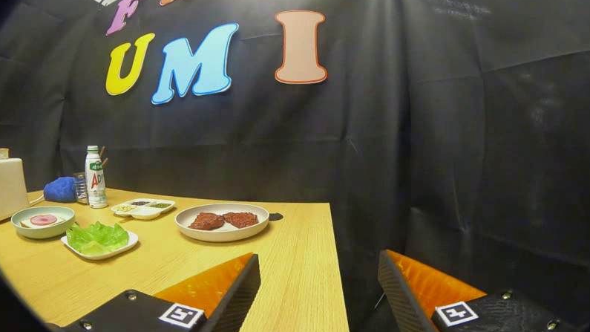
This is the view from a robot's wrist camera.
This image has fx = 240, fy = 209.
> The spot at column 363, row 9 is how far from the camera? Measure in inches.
Around 18 in.
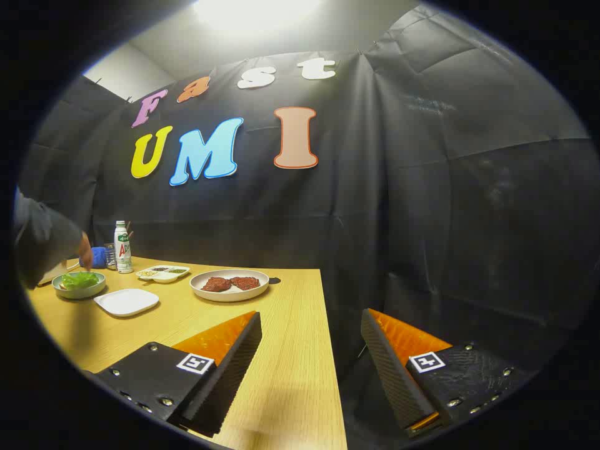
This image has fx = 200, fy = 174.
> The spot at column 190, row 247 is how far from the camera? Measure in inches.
Around 26 in.
